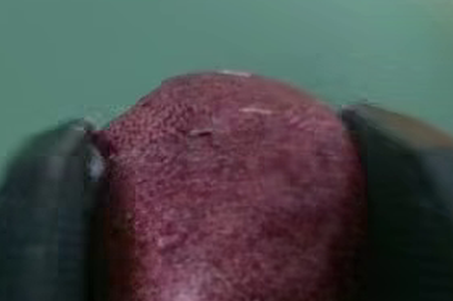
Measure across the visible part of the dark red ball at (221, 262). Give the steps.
True size: about 3.5 cm
Edges: (98, 257), (357, 269)
Size in pixels = sqrt((357 - 98)^2 + (269 - 257)^2) = 259 px
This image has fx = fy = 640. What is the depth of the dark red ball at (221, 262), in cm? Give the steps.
Distance = focal length * true size / size in pixels = 640 * 3.5 / 259 = 8.6 cm
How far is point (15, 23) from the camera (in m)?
0.177
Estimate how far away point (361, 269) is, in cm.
8.6
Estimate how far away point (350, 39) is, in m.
0.177
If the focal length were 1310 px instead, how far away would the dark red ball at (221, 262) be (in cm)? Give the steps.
Distance = focal length * true size / size in pixels = 1310 * 3.5 / 259 = 17.7 cm
